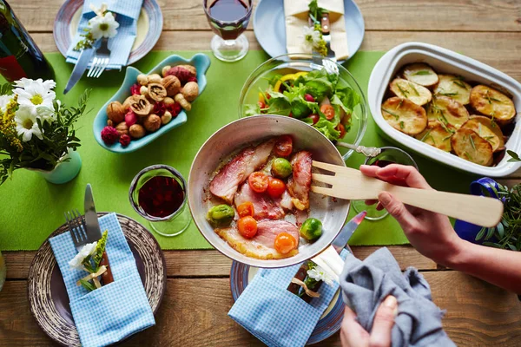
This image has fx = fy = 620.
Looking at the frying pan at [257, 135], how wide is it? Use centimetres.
Best guess: 24.5 cm.
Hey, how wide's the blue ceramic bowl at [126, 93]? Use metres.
It's about 0.134 m across.
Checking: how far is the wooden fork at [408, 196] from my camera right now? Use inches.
35.5 in from the camera.
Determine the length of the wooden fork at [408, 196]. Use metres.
My estimate is 0.272 m.
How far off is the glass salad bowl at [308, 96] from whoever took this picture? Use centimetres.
About 113.1 cm from the camera.
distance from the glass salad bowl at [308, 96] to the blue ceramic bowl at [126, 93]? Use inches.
approx 13.3 in
